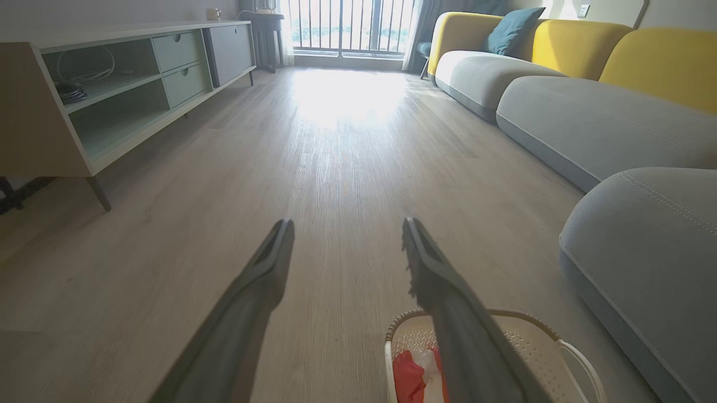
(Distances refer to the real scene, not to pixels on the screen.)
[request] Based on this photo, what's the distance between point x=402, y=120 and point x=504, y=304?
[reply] About 137.2 cm.
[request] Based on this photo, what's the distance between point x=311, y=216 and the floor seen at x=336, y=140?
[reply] About 67.5 cm.
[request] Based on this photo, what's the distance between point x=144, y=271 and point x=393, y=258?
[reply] About 66.2 cm.
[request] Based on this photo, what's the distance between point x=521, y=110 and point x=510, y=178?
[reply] About 49.5 cm.
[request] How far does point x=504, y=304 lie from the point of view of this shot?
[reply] I'd say 66.6 cm.
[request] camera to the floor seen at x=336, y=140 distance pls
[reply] It's roughly 148.6 cm from the lens.
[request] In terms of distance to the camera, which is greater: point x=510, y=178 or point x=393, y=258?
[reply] Point x=510, y=178 sits farther back.
